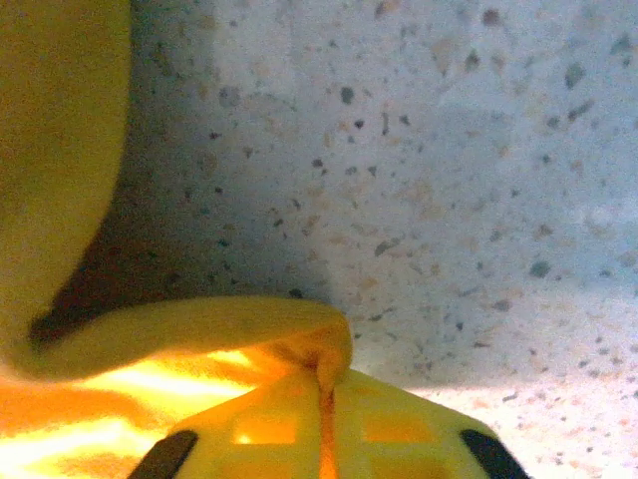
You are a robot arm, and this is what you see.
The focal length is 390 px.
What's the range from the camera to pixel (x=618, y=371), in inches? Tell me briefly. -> 3.3 inches, roughly.
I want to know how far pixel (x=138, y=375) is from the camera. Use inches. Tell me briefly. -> Estimated at 3.8 inches.
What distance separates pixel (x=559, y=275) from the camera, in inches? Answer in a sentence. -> I'd estimate 2.8 inches.
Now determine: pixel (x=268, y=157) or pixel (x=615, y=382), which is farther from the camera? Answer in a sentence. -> My answer is pixel (x=615, y=382).
